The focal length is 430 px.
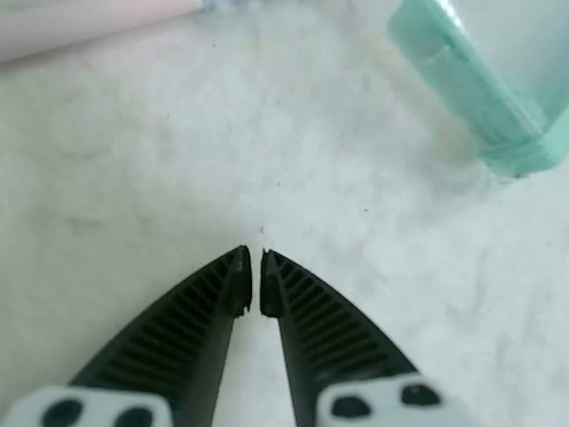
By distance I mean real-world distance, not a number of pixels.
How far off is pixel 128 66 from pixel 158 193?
0.152 feet

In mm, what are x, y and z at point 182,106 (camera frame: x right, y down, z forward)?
(-35, -37, 149)

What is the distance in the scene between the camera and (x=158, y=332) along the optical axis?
0.317 feet

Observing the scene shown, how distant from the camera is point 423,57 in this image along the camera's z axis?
0.511ft

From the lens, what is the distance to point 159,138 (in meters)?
0.15

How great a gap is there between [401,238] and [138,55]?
110 millimetres

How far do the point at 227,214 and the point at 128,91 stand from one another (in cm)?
5.5

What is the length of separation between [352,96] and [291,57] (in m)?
0.03

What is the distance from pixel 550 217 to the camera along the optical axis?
5.90 inches

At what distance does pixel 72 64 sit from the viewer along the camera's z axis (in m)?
0.15

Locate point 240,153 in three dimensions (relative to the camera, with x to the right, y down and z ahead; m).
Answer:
(-0.015, -0.020, 0.146)

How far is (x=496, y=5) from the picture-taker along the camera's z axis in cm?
16.1

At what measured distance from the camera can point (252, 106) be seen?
0.15 m

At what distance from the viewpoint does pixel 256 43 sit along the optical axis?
151 millimetres

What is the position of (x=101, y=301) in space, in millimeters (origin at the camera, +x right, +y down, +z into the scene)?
(-58, 28, 137)

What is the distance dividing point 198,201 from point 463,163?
0.09m

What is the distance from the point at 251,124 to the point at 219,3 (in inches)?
1.81

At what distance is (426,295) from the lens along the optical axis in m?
0.14
